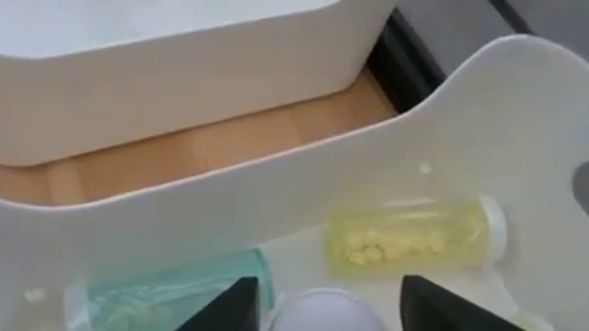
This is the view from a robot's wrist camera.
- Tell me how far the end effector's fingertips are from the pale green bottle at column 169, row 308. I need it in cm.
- about 7.0cm
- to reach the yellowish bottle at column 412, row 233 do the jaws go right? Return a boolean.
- true
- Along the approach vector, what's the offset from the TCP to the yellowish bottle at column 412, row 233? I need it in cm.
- about 7.1cm
